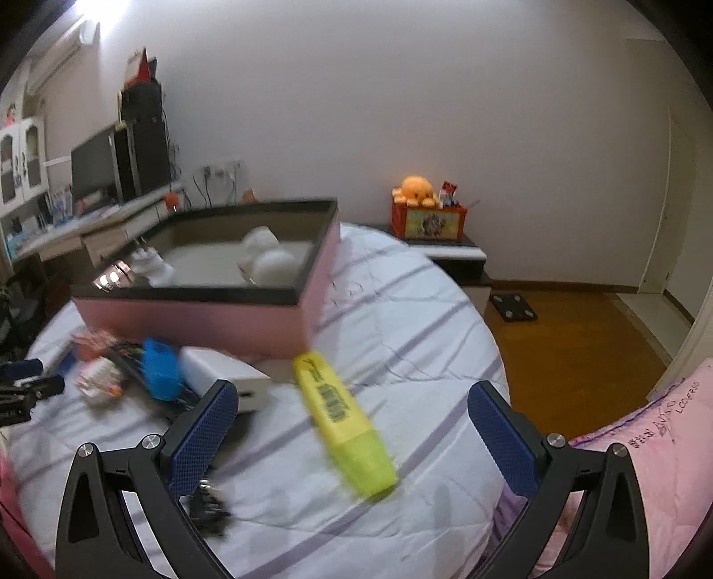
The red printed box at (429,222) — depth? Give it in meters.
=> roughly 1.151 m
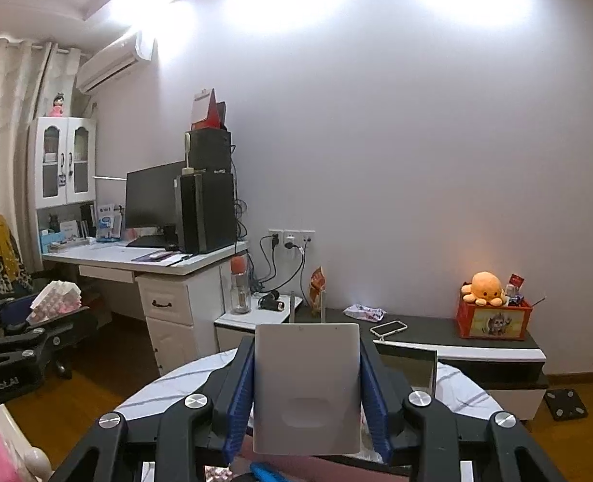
The white plug-in charger at (306,393) — depth? Give it in meters.
=> roughly 0.093 m
